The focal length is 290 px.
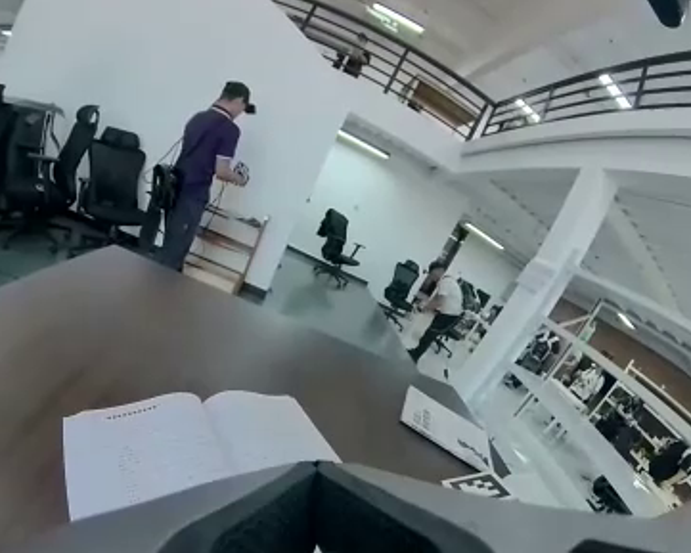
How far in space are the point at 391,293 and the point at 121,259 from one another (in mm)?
4933

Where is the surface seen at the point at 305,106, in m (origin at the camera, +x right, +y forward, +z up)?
(-0.323, 2.439, 1.525)

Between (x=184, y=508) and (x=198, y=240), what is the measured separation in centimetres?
269.8

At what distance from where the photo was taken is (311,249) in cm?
520.6

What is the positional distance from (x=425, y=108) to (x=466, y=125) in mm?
683

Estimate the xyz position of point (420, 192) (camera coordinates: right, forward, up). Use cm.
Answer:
(136.1, 528.0, 154.5)

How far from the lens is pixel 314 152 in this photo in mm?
2567

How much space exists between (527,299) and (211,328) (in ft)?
7.629

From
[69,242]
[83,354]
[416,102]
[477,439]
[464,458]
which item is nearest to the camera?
[83,354]

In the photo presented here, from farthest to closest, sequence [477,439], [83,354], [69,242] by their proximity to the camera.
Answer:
[69,242] → [477,439] → [83,354]

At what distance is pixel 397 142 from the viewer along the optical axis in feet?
14.378

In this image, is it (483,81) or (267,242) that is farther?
(483,81)

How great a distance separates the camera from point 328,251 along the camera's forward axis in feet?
15.982

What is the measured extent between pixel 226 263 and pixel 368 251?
10.688 ft

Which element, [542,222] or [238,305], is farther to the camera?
[542,222]

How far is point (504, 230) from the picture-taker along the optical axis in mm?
5465

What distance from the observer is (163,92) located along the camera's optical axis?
2121 mm

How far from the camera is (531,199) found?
3.809m

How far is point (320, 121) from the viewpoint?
2.513 metres

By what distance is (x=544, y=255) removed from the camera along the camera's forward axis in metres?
2.163

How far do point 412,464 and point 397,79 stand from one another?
4.762 meters

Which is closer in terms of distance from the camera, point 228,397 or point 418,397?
point 228,397

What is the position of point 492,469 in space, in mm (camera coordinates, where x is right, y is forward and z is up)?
(375, 579, -453)
